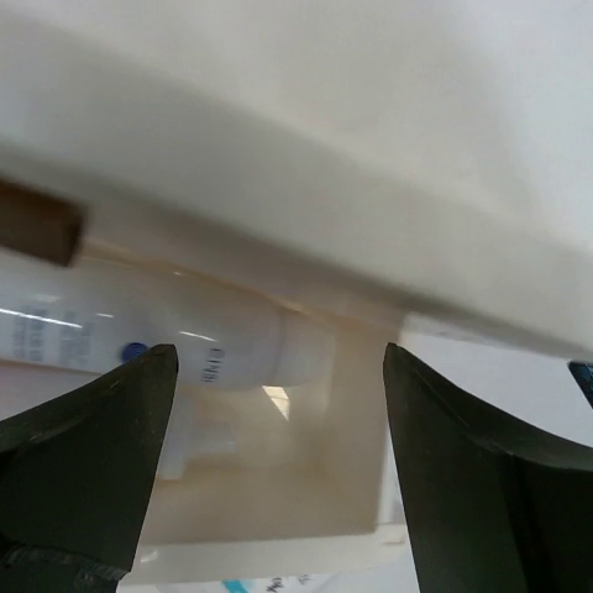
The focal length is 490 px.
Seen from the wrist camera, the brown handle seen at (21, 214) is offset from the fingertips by 54 mm to the left.
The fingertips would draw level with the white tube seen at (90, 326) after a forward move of 21 mm.
